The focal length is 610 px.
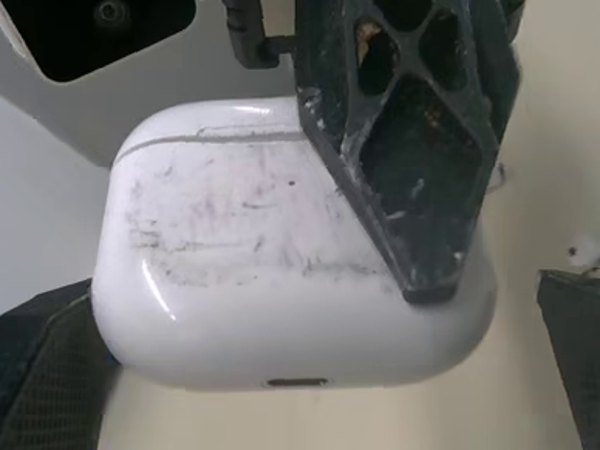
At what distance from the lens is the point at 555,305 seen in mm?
93

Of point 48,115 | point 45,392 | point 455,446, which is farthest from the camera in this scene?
point 48,115

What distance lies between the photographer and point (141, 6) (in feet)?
0.443

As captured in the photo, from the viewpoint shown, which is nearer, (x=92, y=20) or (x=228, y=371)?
(x=228, y=371)

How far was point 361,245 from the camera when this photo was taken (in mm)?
79

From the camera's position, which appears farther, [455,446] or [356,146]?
[455,446]

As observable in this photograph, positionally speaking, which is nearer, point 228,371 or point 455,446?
point 228,371

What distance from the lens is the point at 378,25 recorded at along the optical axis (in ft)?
0.243

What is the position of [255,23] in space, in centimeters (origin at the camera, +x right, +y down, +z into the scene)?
(-0.9, -3.9, 12.0)

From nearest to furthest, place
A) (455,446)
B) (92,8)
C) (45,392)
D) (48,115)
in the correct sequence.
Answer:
(45,392) → (92,8) → (455,446) → (48,115)

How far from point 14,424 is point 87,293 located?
0.026m

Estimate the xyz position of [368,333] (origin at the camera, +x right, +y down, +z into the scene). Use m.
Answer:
(0.009, 0.014, 0.078)

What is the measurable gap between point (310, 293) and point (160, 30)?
0.090 m

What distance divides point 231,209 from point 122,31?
76 mm

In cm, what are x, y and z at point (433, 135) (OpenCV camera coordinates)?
(1.6, -1.1, 7.3)

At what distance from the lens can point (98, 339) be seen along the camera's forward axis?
84mm

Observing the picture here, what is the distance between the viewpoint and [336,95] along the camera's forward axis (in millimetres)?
77

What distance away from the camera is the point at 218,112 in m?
0.093

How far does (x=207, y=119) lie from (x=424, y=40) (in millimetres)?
34

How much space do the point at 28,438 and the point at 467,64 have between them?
0.065 meters

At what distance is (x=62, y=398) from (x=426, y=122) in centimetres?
5.4

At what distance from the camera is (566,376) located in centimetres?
9.1

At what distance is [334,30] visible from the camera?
0.253ft
